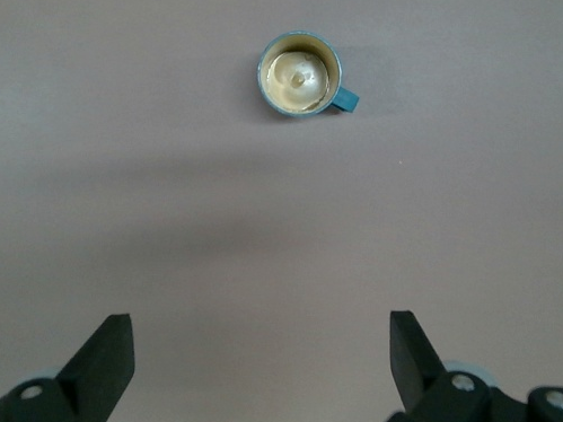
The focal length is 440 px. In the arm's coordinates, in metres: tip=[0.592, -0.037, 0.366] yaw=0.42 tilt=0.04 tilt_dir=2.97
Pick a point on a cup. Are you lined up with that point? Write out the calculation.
Cup: pixel (300, 75)
Spot straight below the gripper: (289, 181)
Gap right in the image ≈ 0.015 m
Gap up in the image ≈ 0.127 m
Image right, in the arm's axes = (cos(yaw), sin(yaw)) = (cos(0.42), sin(0.42)) = (0.913, 0.408)
Image up, in the arm's axes = (-sin(yaw), cos(yaw)) = (-0.408, 0.913)
Move = gap right × image right + gap up × image up = 0.015 × (0.913, 0.408) + 0.127 × (-0.408, 0.913) = (-0.038, 0.122) m
New position = tip + move = (0.592, -0.037) + (-0.038, 0.122) = (0.554, 0.085) m
Distance to move = √((-0.038)² + 0.122²) = 0.128 m
Lined up (within 0.02 m)? 0.128 ≥ 0.02, so no
